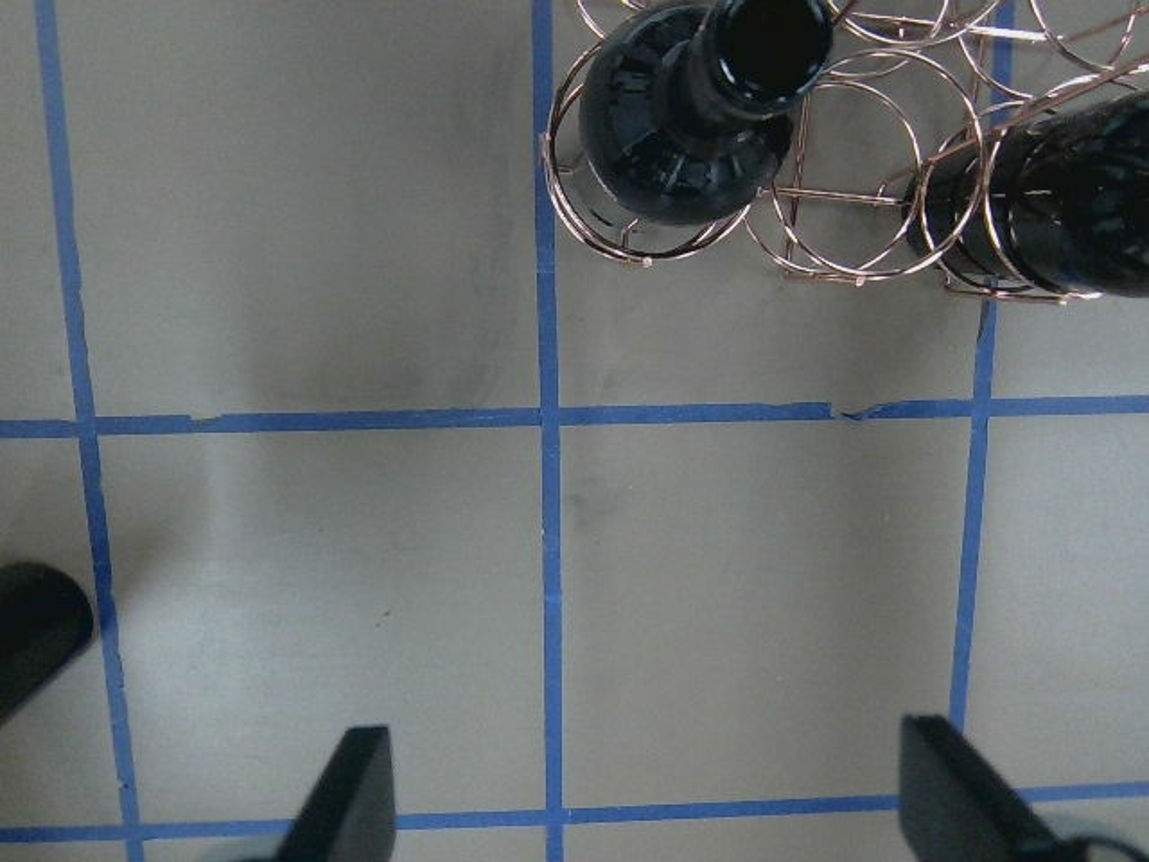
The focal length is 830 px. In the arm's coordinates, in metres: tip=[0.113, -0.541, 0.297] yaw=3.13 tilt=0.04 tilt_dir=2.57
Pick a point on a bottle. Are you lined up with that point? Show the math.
Bottle: at (701, 153)
Where the gripper would land: (582, 475)
Error right in the picture ≈ 0.031 m
Error up in the picture ≈ 0.131 m
Picture right, in the arm's axes = (cos(yaw), sin(yaw)) = (cos(3.13), sin(3.13)) = (-1.000, 0.012)
Picture up, in the arm's axes = (-sin(yaw), cos(yaw)) = (-0.012, -1.000)
Move = error right · picture right + error up · picture up = 0.031 · (-1.000, 0.012) + 0.131 · (-0.012, -1.000) = (-0.033, -0.131) m
Target = tip + move = (0.113, -0.541) + (-0.033, -0.131) = (0.080, -0.672) m
Length of the move = √((-0.033)² + (-0.131)²) = 0.135 m
Lined up (within 0.02 m)? 0.135 ≥ 0.02, so no
